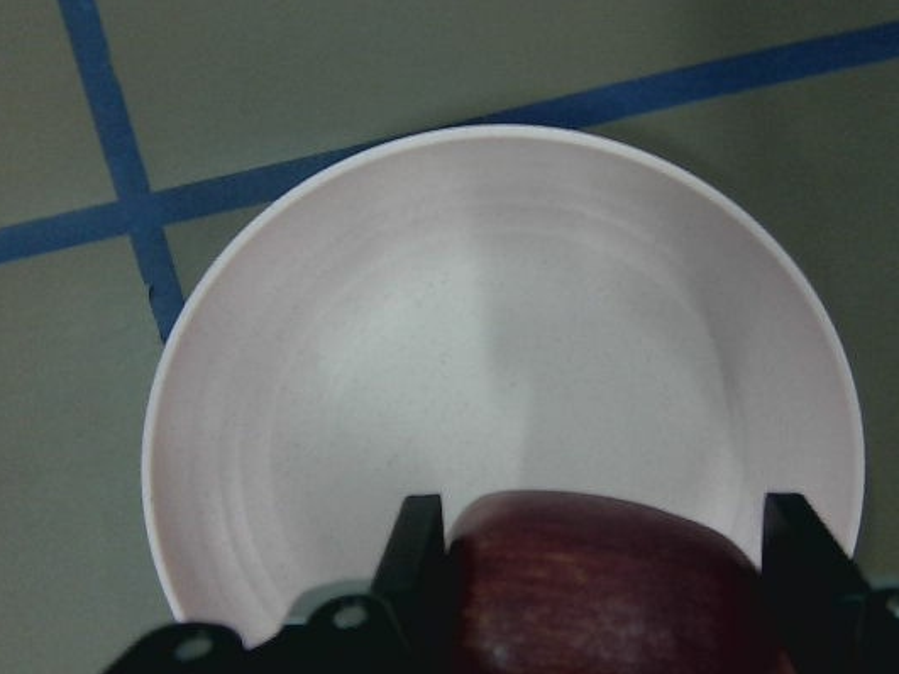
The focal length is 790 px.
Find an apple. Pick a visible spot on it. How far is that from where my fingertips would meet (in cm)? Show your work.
Where the fingertips would meet: at (603, 538), depth ~ 15.9 cm
Apple: at (613, 632), depth ~ 13.0 cm
Ahead = object depth - fingertip depth = 13.0 - 15.9 = -2.9 cm
Right of the fingertips ~ 0.0 cm
Down from the fingertips ~ 0.8 cm
Distance = sqrt(ahead**2 + right**2 + down**2) = sqrt((-2.9)**2 + 0.0**2 + 0.8**2) = 3.0 cm
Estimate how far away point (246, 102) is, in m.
0.222
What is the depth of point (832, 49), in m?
0.224
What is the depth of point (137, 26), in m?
0.218
